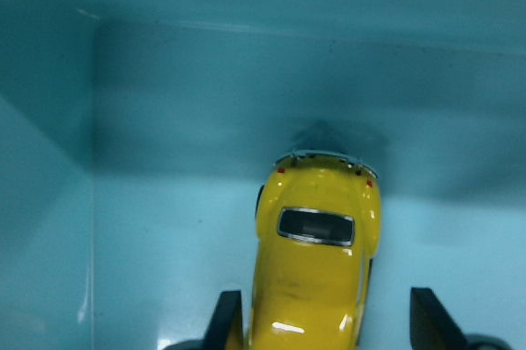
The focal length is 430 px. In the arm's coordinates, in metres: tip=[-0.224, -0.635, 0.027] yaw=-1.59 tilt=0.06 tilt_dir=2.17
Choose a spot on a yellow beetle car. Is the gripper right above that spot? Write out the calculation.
Yellow beetle car: at (315, 285)
Spot straight below the gripper: (325, 312)
Gap right in the picture ≈ -0.003 m
Gap up in the picture ≈ 0.017 m
Picture right, in the arm's axes = (cos(yaw), sin(yaw)) = (cos(-1.59), sin(-1.59)) = (-0.019, -1.000)
Picture up, in the arm's axes = (-sin(yaw), cos(yaw)) = (1.000, -0.019)
Move = gap right · picture right + gap up · picture up = -0.003 · (-0.019, -1.000) + 0.017 · (1.000, -0.019) = (0.017, 0.003) m
Goal = tip + move = (-0.224, -0.635) + (0.017, 0.003) = (-0.207, -0.632) m
Length of the move = √(0.017² + 0.003²) = 0.017 m
Lined up (within 0.02 m)? 0.017 < 0.02, so yes
